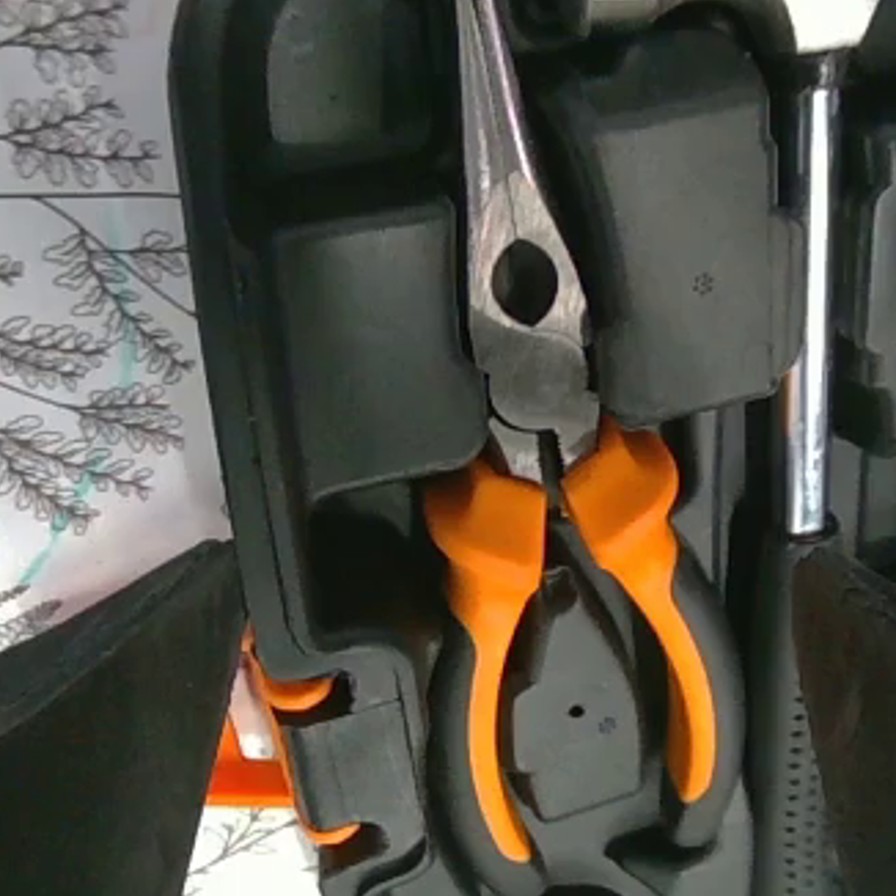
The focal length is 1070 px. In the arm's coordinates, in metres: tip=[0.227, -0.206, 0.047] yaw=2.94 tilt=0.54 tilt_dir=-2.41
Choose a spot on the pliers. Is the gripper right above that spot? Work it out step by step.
Pliers: at (551, 430)
Spot straight below the gripper: (488, 518)
Offset right in the image ≈ 0.011 m
Offset up in the image ≈ 0.012 m
Image right, in the arm's axes = (cos(yaw), sin(yaw)) = (cos(2.94), sin(2.94)) = (-0.980, 0.200)
Image up, in the arm's axes = (-sin(yaw), cos(yaw)) = (-0.200, -0.980)
Move = offset right × image right + offset up × image up = 0.011 × (-0.980, 0.200) + 0.012 × (-0.200, -0.980) = (-0.013, -0.010) m
New position = tip + move = (0.227, -0.206) + (-0.013, -0.010) = (0.214, -0.216) m
Length of the move = √((-0.013)² + (-0.010)²) = 0.016 m
Lined up (within 0.02 m)? 0.016 < 0.02, so yes
